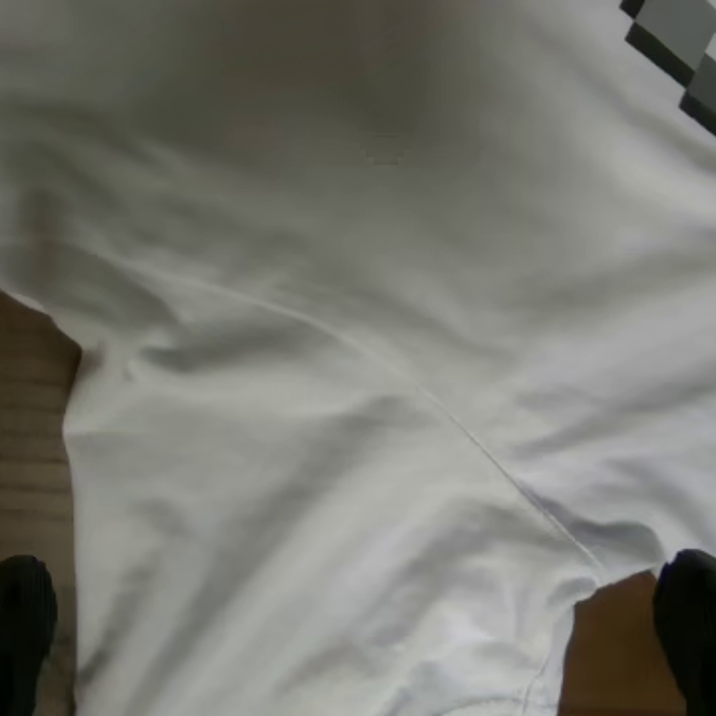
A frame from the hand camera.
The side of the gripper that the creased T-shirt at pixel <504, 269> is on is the right.
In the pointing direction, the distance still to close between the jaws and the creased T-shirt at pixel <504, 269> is 113 mm.
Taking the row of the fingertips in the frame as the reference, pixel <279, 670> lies below it.
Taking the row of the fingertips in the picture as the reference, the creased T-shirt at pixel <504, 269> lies above it.
